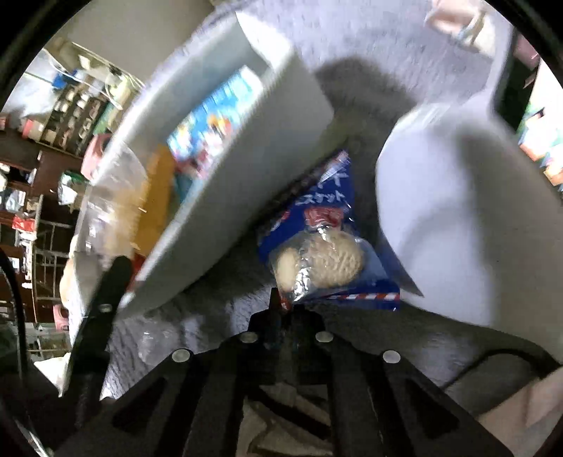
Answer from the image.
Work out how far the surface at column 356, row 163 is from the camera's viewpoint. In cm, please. Around 15.6 cm.
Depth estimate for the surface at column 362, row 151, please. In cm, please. Its depth is about 15.5 cm.
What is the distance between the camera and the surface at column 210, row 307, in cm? About 19.4 cm.
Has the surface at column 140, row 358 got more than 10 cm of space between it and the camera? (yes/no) yes
